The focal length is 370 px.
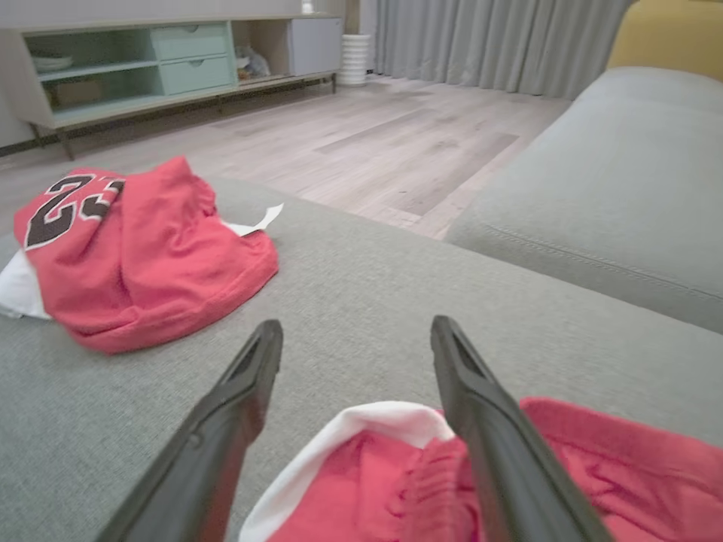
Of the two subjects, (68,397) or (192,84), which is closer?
(68,397)

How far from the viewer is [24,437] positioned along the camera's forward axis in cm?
18.0

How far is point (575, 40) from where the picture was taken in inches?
111.49

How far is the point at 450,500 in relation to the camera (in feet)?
0.370

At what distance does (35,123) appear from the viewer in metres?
1.710

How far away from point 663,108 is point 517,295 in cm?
106.3

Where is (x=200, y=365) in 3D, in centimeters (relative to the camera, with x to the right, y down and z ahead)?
(-9.5, 5.6, 21.4)

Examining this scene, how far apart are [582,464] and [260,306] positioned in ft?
0.674

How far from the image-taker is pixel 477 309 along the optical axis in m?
0.269

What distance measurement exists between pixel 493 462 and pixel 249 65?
9.064ft

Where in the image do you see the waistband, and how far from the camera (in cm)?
(437, 492), 11.6 cm

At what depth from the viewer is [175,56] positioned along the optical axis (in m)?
1.835

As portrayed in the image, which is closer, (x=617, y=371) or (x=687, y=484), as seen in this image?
(x=687, y=484)

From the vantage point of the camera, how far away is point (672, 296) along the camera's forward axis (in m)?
0.392

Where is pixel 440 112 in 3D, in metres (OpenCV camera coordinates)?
(0.505, -1.018, 2.495)

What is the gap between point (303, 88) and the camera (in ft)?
9.955

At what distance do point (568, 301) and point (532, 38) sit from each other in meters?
3.426

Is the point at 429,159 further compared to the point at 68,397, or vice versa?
the point at 429,159
